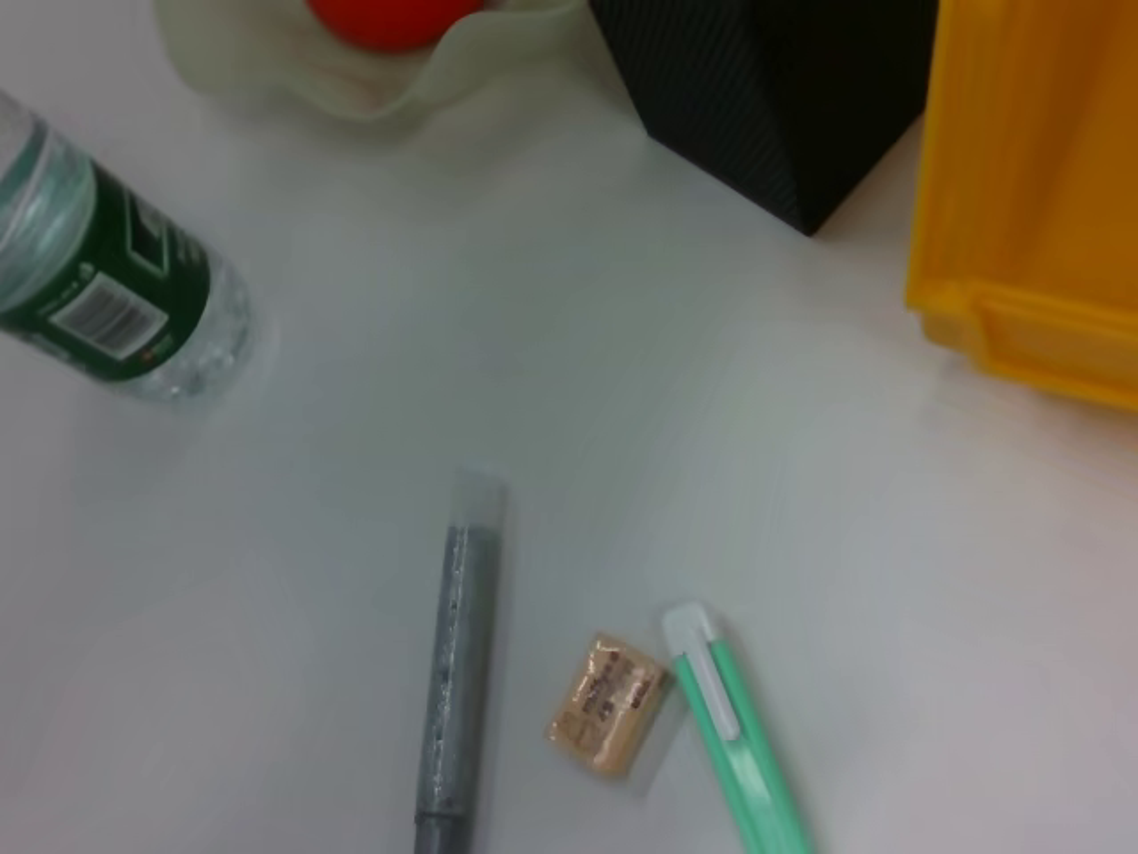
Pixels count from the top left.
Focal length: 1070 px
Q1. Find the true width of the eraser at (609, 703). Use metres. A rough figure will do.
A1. about 0.02 metres

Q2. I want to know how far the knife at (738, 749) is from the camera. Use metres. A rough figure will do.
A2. about 0.27 metres

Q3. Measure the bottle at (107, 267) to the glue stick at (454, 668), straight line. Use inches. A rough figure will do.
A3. about 6 inches

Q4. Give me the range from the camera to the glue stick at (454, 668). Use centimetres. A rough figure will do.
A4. about 30 centimetres

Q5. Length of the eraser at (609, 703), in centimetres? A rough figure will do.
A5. about 3 centimetres

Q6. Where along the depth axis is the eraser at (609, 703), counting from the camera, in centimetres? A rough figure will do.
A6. about 29 centimetres

